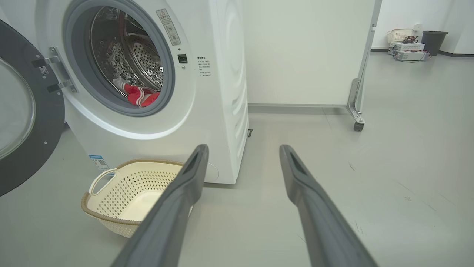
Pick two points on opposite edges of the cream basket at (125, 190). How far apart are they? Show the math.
Actual size ≈ 24.5 cm
Edge pixels: (102, 223), (149, 159)
Size in the image = sqrt((149 - 102)^2 + (223 - 159)^2) = 79 px
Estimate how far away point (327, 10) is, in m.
0.839
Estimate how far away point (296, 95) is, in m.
1.091
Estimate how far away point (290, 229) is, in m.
0.556
